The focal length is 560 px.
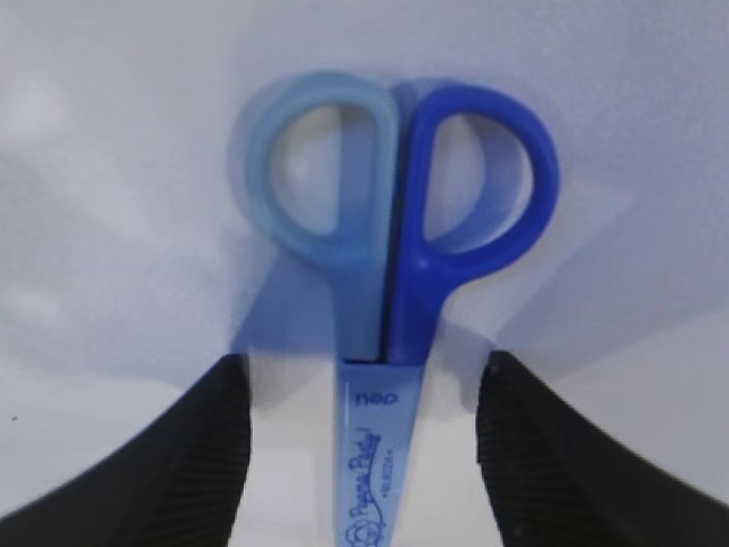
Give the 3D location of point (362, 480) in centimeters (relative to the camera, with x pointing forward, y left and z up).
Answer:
(12.7, 0.1, -5.2)

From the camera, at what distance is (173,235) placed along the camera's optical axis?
0.11 m

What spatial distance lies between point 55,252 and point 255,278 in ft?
0.12

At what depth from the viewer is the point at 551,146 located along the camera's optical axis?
92 millimetres

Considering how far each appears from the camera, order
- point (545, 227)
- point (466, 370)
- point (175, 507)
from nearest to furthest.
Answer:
1. point (175, 507)
2. point (545, 227)
3. point (466, 370)

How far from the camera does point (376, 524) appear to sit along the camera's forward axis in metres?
0.14

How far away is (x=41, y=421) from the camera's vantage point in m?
0.13

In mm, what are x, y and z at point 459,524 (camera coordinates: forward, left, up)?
(148, -24, -72)

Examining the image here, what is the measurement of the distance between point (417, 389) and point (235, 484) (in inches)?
1.56

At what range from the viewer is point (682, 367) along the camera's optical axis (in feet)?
0.40

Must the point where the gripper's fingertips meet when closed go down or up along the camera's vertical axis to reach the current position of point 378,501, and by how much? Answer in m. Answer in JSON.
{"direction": "down", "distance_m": 0.033}

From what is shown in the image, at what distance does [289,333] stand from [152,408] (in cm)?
3.8

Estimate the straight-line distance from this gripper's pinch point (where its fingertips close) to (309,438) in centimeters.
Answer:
2.4

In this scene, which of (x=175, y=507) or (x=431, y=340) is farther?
(x=431, y=340)

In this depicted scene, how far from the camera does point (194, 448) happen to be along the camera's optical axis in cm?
8.4

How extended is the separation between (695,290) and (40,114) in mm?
125

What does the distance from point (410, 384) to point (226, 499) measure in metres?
0.04

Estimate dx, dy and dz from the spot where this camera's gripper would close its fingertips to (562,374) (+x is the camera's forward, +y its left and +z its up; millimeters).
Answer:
(2, -44, -1)

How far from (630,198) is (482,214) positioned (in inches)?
1.06

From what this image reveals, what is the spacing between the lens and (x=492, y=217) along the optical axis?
103 mm

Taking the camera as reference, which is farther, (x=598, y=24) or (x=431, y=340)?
(x=431, y=340)

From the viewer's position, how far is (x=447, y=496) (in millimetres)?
142

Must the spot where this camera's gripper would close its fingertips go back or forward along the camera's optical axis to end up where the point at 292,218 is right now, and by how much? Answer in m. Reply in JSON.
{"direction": "back", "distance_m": 0.018}

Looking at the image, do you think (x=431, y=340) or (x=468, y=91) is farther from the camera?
(x=431, y=340)

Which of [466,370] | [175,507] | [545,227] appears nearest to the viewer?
[175,507]

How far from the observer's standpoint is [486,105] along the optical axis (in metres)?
0.09

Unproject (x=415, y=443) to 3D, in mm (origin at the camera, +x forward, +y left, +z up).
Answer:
(133, -11, -46)
